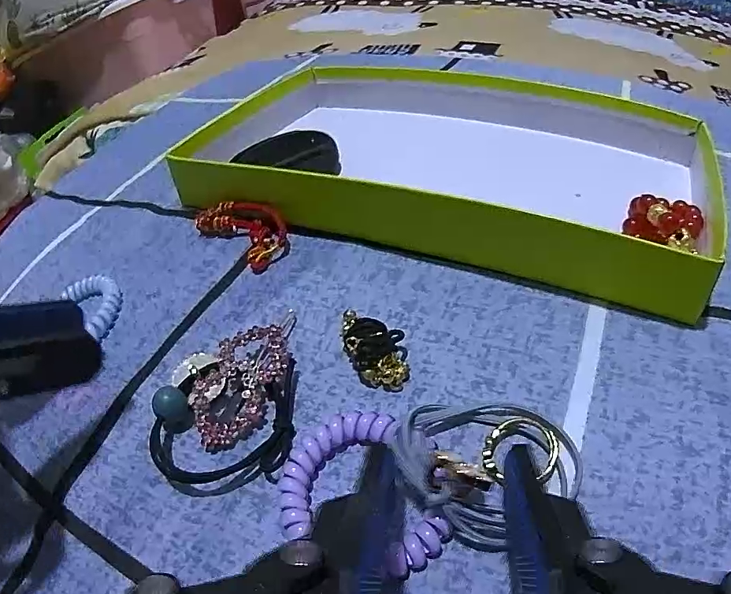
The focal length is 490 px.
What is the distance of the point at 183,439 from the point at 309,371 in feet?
0.168

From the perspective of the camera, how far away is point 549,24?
2.697 feet

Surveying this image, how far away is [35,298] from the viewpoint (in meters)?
0.233

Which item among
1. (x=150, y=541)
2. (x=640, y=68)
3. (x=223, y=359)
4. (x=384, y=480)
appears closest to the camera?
(x=384, y=480)

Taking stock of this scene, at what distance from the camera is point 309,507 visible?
0.434ft

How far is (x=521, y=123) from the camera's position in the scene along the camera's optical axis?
0.287m

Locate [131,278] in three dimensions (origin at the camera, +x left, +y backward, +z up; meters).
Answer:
(0.121, -0.229, 0.011)

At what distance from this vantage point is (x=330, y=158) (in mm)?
257

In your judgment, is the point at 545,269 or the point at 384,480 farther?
the point at 545,269

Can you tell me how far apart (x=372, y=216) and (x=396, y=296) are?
3.8cm

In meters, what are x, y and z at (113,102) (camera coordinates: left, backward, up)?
(0.469, -0.747, 0.354)

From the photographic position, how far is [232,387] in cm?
16.0

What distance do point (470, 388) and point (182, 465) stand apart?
101 millimetres

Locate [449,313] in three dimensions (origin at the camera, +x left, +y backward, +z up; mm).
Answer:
(-31, -179, -6)

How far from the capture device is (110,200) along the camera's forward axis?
11.91 inches

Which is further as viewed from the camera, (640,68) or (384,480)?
(640,68)

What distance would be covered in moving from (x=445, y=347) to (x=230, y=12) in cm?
148.2

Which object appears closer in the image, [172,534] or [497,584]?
[497,584]

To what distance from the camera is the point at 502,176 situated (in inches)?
9.68

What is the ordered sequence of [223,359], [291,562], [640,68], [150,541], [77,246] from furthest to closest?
[640,68] → [77,246] → [223,359] → [150,541] → [291,562]

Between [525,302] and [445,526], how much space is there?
94 millimetres

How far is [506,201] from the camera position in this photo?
22.8cm

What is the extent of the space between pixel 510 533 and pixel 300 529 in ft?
0.185
